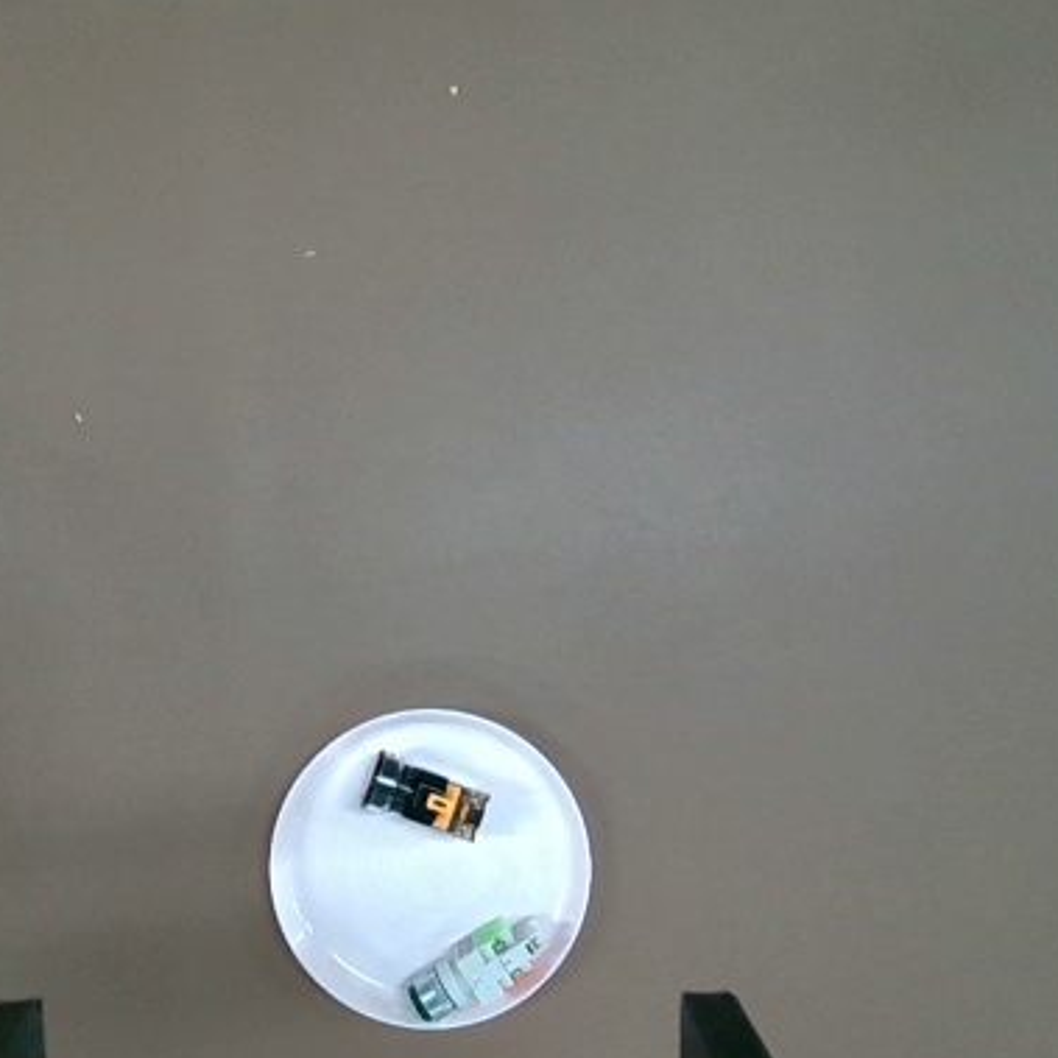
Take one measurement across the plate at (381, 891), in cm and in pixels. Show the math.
True size ≈ 18.6 cm
Edges: (272, 869), (590, 869)
Size in pixels = 590 − 272 = 318 px
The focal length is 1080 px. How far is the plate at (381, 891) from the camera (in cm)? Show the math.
Distance from the camera = focal length × true size / size in pixels = 1080 × 18.6 / 318 = 63.2 cm
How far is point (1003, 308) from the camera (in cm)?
63.5
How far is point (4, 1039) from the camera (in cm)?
13.5
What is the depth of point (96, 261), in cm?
64.3
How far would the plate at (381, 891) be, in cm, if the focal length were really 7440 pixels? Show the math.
Distance from the camera = focal length × true size / size in pixels = 7440 × 18.6 / 318 = 435.2 cm
